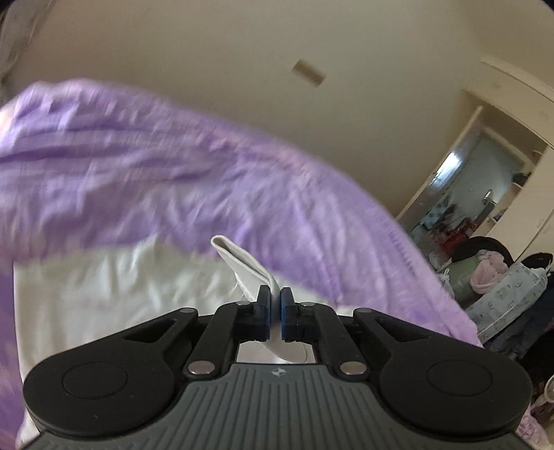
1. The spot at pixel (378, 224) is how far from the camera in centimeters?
Roughly 99.2 cm.
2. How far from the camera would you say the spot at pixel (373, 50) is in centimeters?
Roughly 152.6 cm.
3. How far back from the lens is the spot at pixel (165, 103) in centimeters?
Roughly 76.3 cm.
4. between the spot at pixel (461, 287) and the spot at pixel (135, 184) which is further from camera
The spot at pixel (461, 287).
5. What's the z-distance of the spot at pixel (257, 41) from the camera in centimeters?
Roughly 131.0 cm.
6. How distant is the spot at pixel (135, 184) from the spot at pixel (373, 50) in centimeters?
Roughly 199.5 cm.
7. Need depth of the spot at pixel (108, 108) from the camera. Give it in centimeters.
Roughly 52.0 cm.
